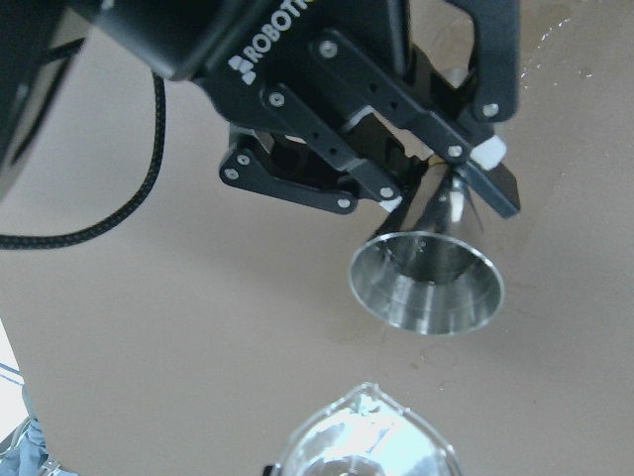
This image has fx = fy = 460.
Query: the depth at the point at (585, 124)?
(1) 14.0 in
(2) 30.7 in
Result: 1
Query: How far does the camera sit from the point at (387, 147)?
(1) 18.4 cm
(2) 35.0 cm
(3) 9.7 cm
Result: 1
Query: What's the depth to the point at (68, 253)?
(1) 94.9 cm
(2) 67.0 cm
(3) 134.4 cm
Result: 2
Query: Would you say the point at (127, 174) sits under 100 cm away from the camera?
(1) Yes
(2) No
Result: 1
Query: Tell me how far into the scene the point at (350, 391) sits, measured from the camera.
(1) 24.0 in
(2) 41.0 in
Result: 1
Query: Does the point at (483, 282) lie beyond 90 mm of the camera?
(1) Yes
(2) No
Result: 1
